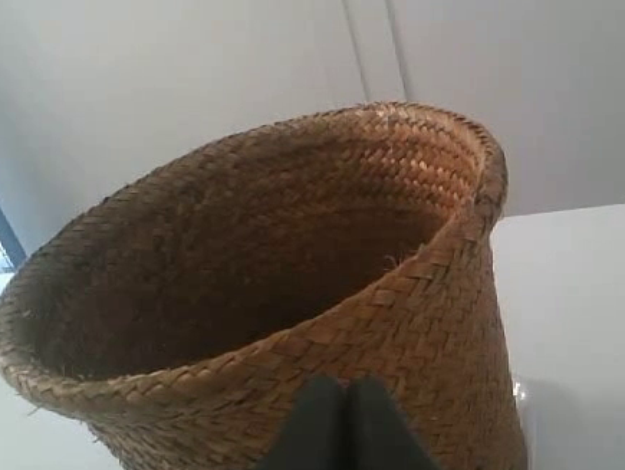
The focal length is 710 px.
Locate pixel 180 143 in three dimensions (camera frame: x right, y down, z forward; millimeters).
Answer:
(-239, -166, 1295)

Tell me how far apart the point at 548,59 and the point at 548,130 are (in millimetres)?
114

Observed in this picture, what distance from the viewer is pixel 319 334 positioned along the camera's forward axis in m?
0.246

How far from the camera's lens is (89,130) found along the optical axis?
1.333m

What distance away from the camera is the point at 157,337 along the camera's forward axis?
1.447 feet

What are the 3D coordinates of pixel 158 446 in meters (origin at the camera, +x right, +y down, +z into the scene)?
(-0.063, 0.087, 0.293)

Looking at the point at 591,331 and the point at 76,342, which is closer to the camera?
the point at 76,342

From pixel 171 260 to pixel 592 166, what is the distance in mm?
865

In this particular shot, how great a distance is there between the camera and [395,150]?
16.82 inches

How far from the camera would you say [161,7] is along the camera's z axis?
3.814 feet

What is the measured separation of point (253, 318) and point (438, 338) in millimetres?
211

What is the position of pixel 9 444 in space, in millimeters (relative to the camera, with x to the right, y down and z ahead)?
(-267, 185, 636)

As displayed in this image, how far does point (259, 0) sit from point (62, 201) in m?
0.617

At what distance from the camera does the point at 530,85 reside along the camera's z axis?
1.072 metres

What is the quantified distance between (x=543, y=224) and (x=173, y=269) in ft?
1.345

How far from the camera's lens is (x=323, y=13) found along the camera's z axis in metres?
1.090

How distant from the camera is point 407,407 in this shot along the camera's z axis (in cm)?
29.5

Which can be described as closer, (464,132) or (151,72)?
(464,132)

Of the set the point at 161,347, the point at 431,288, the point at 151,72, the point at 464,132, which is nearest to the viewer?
the point at 431,288

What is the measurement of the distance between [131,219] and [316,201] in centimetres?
11.8

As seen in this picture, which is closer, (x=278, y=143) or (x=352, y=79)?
(x=278, y=143)

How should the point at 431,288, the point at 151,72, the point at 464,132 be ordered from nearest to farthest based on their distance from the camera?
the point at 431,288
the point at 464,132
the point at 151,72

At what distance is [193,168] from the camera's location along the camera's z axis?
0.456 m
